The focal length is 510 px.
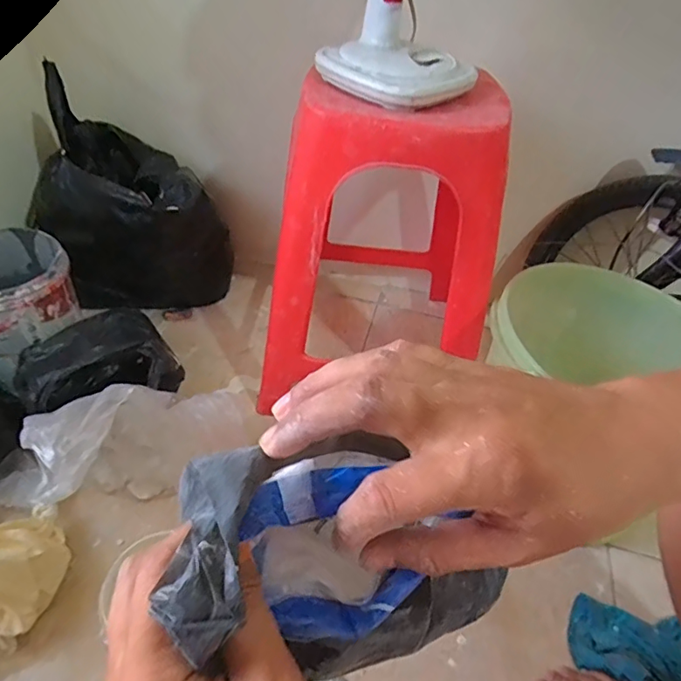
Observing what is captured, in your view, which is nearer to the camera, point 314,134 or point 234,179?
point 314,134

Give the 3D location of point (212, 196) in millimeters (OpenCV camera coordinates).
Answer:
(-267, -301, 1064)

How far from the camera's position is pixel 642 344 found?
73.3 centimetres

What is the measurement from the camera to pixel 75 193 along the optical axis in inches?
30.16

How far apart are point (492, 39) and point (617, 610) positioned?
36.20 inches

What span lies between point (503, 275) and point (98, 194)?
2.357ft

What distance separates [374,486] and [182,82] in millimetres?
967

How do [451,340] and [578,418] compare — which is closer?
[578,418]

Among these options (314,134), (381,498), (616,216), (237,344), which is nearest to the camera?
(381,498)

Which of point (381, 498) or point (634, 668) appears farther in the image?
point (634, 668)

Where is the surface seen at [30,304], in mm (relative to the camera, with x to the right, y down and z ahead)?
(-434, -51, 717)

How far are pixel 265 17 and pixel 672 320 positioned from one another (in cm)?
77.9

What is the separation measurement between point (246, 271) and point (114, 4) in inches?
20.02

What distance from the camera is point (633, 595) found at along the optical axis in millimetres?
652

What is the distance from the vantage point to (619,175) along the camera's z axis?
0.843 metres

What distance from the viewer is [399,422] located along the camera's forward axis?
197 mm

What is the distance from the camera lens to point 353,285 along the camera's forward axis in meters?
1.070

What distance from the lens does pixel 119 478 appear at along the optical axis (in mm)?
696

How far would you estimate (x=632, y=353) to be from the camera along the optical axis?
75.1 cm

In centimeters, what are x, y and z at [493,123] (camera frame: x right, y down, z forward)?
(16.2, -22.9, 53.9)

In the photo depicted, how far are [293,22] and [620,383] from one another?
0.827 m

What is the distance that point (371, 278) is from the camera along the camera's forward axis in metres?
1.085

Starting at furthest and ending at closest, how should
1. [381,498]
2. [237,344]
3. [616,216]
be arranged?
[237,344] → [616,216] → [381,498]
